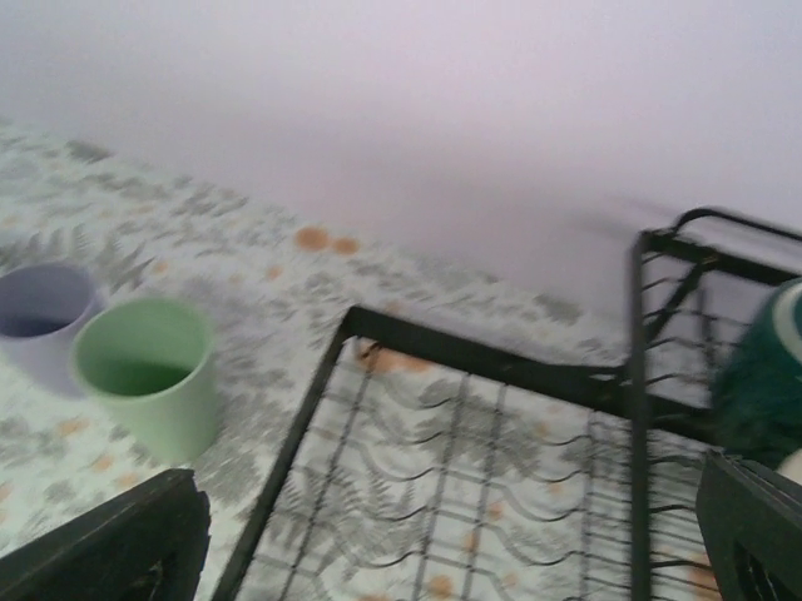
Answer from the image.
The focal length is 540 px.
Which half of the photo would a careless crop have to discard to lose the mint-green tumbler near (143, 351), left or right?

Left

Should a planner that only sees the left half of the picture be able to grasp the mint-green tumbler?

Yes

